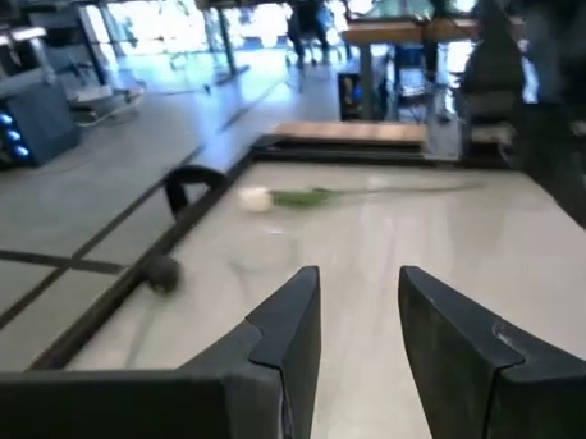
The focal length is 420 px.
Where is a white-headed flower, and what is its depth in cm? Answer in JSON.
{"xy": [260, 199], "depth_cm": 54.7}
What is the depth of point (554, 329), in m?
0.357
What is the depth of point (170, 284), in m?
0.432
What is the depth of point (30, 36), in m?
2.898
